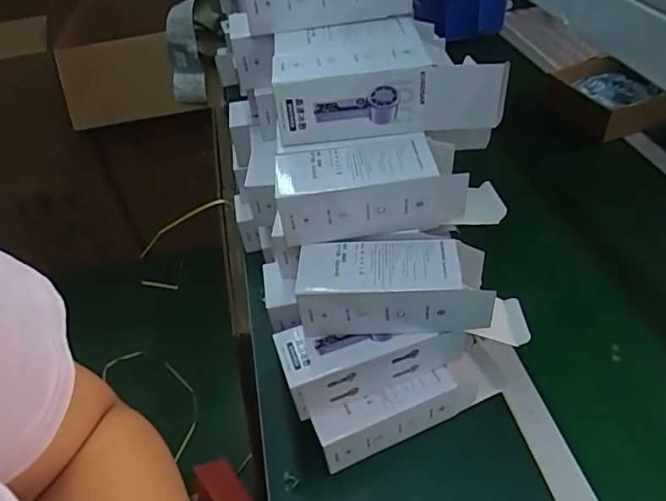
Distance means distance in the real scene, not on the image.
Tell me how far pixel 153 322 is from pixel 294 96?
2.585ft

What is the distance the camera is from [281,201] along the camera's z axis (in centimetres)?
50.4

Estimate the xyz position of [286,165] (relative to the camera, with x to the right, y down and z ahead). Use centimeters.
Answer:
(-5.2, -9.4, 57.5)

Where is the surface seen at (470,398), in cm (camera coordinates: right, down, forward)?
(16.7, 17.9, 62.8)

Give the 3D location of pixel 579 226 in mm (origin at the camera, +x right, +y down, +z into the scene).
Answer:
(446, -44, 936)

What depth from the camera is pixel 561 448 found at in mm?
577

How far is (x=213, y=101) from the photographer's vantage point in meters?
1.383

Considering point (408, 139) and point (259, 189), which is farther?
point (259, 189)

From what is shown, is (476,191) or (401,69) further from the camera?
(476,191)

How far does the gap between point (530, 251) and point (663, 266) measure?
213 mm

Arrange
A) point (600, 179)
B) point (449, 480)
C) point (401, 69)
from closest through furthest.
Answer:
point (401, 69) → point (449, 480) → point (600, 179)

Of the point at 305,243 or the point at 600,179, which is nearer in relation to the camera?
the point at 305,243

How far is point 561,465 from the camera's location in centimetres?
56.8

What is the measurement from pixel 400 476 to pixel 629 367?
314 mm

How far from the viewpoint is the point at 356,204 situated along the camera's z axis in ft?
1.708

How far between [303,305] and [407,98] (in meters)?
0.239

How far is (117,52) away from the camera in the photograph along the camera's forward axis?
4.617ft

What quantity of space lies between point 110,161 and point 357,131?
1.188 metres

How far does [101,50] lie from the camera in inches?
54.69

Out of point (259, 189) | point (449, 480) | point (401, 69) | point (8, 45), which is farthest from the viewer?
point (8, 45)

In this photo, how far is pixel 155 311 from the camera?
3.731 ft

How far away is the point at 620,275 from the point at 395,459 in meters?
0.549

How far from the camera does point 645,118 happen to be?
2.992ft
